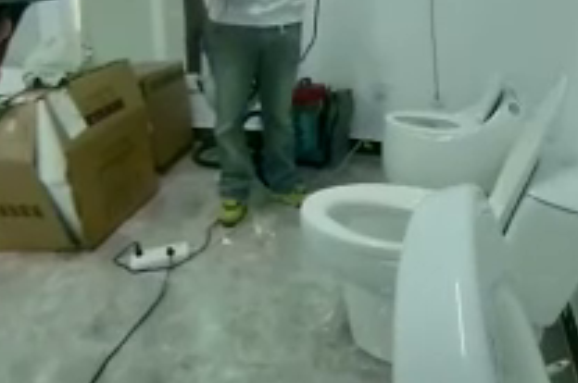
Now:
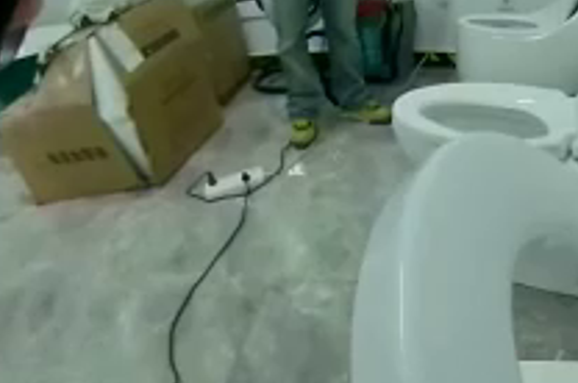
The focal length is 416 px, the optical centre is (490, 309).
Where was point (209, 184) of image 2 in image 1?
[135, 255]
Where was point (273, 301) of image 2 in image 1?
[181, 377]
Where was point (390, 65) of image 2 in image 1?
[324, 150]
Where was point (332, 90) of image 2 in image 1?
[263, 172]
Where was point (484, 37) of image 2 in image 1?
[404, 134]
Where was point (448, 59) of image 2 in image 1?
[378, 149]
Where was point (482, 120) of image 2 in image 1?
[382, 219]
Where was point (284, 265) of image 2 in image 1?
[196, 342]
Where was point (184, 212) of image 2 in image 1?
[109, 280]
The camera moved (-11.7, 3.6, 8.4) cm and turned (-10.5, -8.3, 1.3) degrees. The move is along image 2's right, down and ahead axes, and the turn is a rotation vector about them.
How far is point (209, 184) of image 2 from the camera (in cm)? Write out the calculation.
Match in image 1: (135, 255)
Lens distortion: too large to triangulate
Depth by eye ≈ 135.0 cm
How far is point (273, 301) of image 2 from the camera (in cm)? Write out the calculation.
Match in image 1: (181, 377)
Lens distortion: too large to triangulate
Depth by eye ≈ 104.9 cm
